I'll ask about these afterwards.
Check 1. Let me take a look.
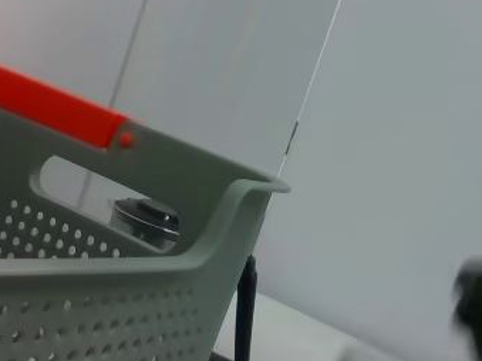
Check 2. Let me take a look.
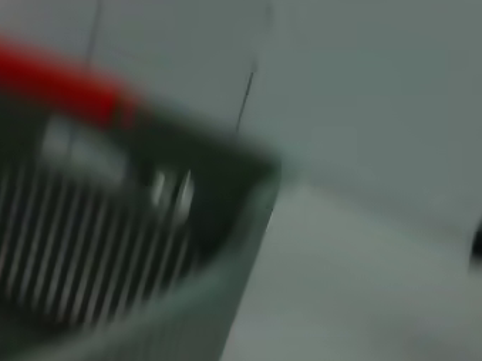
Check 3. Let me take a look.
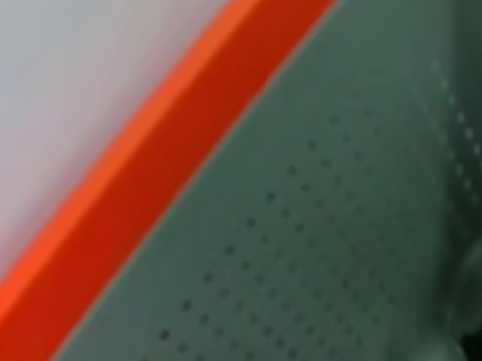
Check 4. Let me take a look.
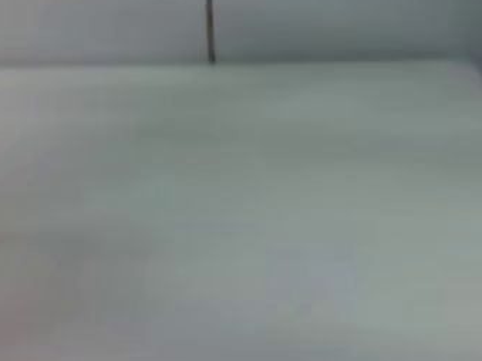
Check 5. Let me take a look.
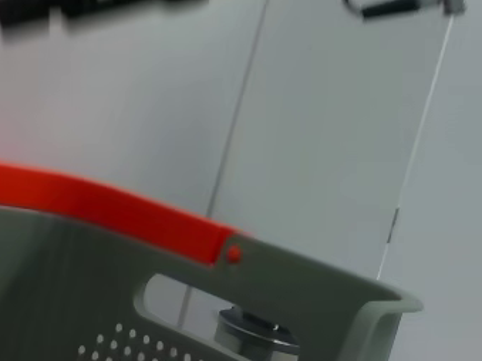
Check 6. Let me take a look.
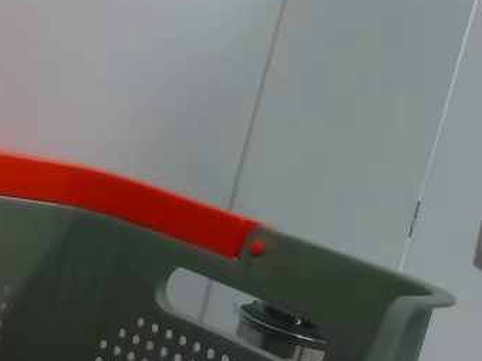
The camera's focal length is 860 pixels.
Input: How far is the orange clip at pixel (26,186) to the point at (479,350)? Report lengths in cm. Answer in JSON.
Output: {"estimate_cm": 61.6}
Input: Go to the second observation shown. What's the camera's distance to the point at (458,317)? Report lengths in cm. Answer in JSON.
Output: {"estimate_cm": 86.3}
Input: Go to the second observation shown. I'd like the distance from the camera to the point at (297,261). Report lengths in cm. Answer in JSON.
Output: {"estimate_cm": 89.7}
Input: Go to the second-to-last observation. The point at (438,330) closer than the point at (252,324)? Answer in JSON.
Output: {"estimate": false}
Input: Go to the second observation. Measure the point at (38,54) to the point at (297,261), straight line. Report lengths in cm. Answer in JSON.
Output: {"estimate_cm": 36.9}
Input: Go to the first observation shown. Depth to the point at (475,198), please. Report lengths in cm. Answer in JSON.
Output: {"estimate_cm": 94.7}
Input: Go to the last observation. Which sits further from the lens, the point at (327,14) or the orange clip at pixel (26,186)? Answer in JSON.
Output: {"estimate": "point at (327,14)"}
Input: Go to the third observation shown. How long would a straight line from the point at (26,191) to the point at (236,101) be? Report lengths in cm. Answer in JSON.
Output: {"estimate_cm": 5.9}
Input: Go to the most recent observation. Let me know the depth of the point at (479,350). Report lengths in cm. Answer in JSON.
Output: {"estimate_cm": 93.8}
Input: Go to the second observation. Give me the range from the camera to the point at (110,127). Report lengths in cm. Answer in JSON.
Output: {"estimate_cm": 52.1}
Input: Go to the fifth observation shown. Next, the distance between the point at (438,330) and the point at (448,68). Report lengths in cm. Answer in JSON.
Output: {"estimate_cm": 29.8}
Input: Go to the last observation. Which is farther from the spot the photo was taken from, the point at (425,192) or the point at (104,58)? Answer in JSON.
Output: {"estimate": "point at (425,192)"}
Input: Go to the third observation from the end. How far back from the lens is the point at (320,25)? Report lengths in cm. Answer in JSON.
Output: {"estimate_cm": 73.9}
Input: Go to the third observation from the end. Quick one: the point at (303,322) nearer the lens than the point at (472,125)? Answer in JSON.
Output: {"estimate": true}
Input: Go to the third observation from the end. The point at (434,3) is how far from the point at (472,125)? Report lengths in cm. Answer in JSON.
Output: {"estimate_cm": 18.0}
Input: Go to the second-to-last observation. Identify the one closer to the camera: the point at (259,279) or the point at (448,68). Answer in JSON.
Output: {"estimate": "point at (259,279)"}
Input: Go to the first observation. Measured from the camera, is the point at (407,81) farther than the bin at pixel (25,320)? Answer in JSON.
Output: {"estimate": true}
